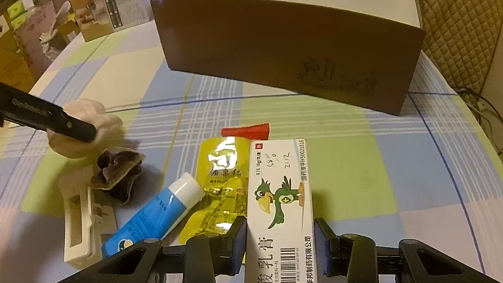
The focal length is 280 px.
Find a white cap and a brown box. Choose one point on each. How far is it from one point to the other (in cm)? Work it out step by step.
White cap: at (185, 188), depth ≈ 22.0 cm
Brown box: at (324, 30), depth ≈ 25.7 cm
Gap across the image ≈ 19.9 cm
Depth gap = 25.7 - 22.0 = 3.7 cm
Total distance = √(gap across the image² + depth gap²) = √(19.9² + 3.7²) = 20.2 cm
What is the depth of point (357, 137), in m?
0.288
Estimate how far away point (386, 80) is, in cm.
27.6
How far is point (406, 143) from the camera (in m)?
0.281
